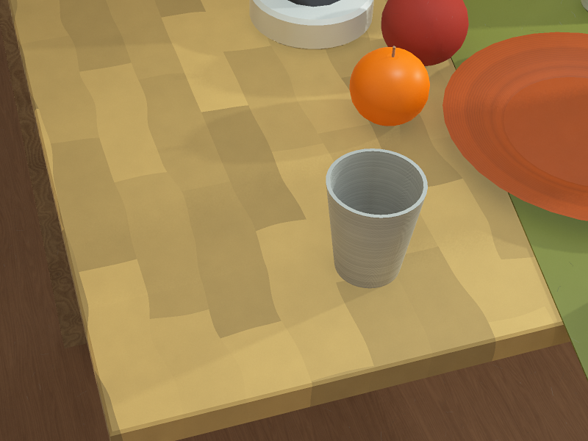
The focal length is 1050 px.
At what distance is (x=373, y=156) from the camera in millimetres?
792

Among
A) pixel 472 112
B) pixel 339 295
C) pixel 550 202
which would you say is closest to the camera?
pixel 339 295

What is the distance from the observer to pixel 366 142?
93.0cm

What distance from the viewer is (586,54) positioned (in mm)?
1012

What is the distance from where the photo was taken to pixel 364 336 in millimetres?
774

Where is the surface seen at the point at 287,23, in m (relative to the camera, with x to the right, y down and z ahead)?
(-0.007, -0.189, 1.006)

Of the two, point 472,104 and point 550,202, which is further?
point 472,104

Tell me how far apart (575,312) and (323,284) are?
0.628 ft

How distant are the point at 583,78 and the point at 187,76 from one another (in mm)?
375

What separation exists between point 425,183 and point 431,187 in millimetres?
127

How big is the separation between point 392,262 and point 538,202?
15.0 cm

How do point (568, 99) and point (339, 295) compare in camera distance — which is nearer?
point (339, 295)

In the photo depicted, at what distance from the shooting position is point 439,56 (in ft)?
3.202

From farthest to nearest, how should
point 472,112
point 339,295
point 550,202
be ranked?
1. point 472,112
2. point 550,202
3. point 339,295

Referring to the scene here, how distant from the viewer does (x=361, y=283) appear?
0.804 m

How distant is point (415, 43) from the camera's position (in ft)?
3.165

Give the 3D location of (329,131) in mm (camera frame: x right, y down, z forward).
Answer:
(32, -80, 940)

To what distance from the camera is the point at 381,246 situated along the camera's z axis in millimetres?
766

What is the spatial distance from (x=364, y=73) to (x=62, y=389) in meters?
1.123

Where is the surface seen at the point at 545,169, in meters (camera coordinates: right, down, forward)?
(0.216, -0.044, 0.903)

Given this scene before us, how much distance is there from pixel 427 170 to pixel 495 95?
0.118m

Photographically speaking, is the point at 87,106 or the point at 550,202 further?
the point at 87,106

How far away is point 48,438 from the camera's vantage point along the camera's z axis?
176.9 centimetres
